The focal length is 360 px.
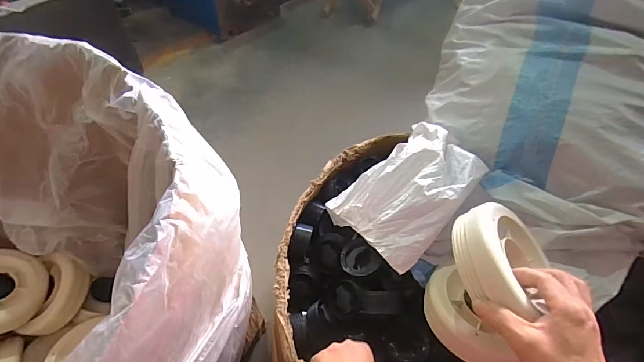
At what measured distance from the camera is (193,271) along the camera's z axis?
34.9 cm

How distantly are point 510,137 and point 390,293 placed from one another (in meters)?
0.313

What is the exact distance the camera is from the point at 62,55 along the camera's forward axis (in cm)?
50.4

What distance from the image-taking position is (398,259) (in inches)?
19.97

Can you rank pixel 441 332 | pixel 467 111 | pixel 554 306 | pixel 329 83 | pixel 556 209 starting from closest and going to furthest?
pixel 554 306, pixel 441 332, pixel 556 209, pixel 467 111, pixel 329 83

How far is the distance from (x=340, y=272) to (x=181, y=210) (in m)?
0.340

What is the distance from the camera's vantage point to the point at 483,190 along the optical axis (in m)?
0.547

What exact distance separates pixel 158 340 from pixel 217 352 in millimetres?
152

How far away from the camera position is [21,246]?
607 mm

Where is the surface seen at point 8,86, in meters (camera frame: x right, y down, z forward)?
(-0.451, -0.136, 0.516)

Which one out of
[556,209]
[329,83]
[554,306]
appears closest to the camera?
[554,306]

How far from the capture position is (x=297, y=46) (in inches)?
72.11

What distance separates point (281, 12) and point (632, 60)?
5.591 ft

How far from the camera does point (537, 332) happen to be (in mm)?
323

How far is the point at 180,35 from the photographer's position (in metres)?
1.765

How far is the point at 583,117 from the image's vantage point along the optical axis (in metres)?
0.527

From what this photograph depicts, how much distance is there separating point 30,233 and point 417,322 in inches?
25.67

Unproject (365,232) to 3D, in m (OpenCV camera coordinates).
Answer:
(0.066, 0.079, 0.544)

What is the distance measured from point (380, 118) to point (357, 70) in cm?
28.6

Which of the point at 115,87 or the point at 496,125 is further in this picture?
the point at 496,125

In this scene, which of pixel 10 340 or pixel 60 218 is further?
pixel 10 340

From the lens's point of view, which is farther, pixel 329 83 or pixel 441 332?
pixel 329 83

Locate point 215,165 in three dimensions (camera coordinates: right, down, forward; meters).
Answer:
(-0.135, -0.020, 0.455)
